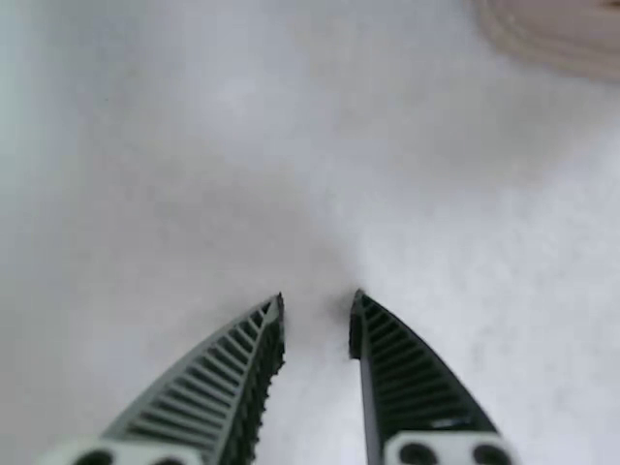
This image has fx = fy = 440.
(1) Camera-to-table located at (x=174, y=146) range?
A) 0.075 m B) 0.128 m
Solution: B
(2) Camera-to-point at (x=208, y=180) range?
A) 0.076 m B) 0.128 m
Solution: B
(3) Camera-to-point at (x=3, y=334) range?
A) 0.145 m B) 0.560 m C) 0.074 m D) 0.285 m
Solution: A
